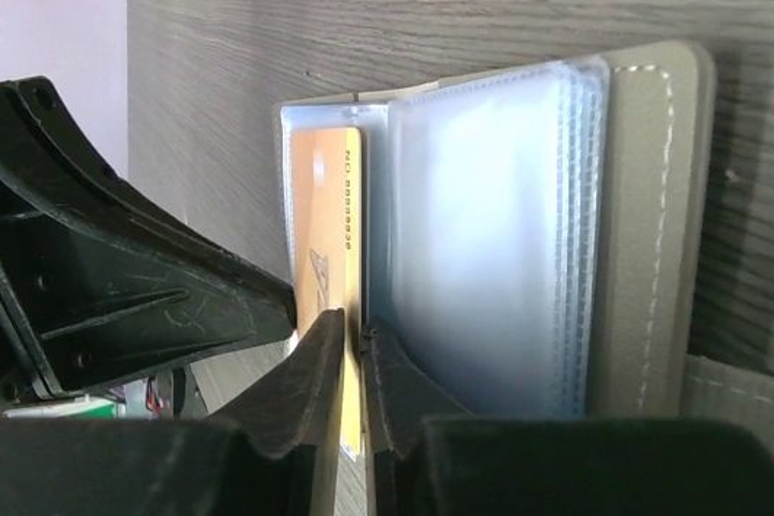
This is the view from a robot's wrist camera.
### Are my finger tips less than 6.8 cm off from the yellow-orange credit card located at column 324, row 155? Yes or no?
yes

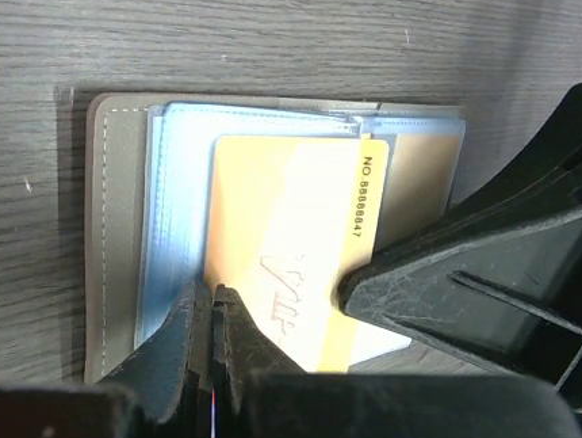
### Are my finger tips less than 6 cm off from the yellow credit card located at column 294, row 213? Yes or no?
yes

